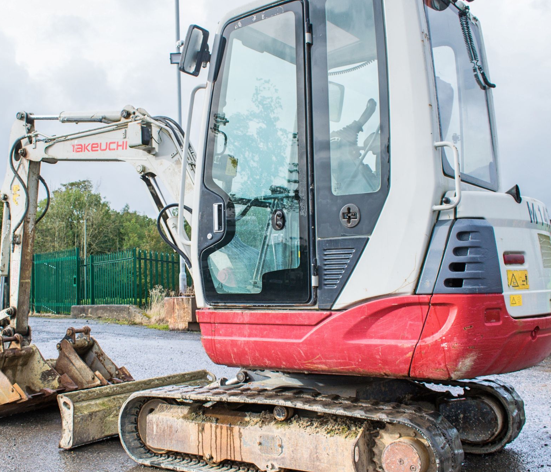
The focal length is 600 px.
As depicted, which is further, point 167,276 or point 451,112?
point 167,276

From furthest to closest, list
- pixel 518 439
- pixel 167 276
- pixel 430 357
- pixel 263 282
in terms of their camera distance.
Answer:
pixel 167 276
pixel 518 439
pixel 263 282
pixel 430 357

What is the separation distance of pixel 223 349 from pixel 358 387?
0.91 metres

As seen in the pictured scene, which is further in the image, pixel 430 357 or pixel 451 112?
pixel 451 112

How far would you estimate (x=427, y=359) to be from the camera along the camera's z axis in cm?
314

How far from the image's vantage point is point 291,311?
359 cm

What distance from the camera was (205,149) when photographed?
4063mm

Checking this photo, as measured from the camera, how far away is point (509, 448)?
456cm

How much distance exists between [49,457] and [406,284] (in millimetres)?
2889

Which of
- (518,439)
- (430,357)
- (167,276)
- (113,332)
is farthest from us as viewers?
(167,276)

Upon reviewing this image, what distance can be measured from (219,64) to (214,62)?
38 mm

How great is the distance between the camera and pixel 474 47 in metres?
4.14

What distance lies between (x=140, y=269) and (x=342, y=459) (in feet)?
47.4

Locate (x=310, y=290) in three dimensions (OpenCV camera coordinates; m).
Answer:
(0.21, 0.32, 3.55)

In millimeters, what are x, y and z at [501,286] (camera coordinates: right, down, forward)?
(1172, 263, 3166)

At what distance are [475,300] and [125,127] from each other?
3.40 meters

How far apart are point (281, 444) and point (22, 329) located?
331 cm

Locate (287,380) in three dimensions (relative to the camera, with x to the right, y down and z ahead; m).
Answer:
(0.08, 0.99, 4.13)

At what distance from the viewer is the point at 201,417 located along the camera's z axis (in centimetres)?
399

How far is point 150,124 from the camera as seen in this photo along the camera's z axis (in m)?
5.12

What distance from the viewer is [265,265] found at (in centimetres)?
376

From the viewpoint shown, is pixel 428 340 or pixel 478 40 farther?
pixel 478 40

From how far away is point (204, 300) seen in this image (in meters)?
4.02
